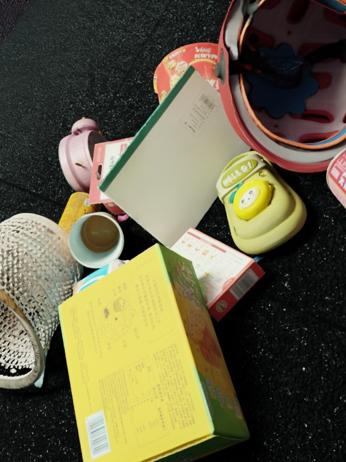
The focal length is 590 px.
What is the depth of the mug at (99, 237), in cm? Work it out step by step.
Endpoints: (96, 212), (96, 269)
Physical size ≈ 8.5 cm
Apparent size = 269 − 212 = 57 px
Distance from the camera = focal length × physical size ÷ apparent size = 590 × 8.5 ÷ 57 = 88.0 cm
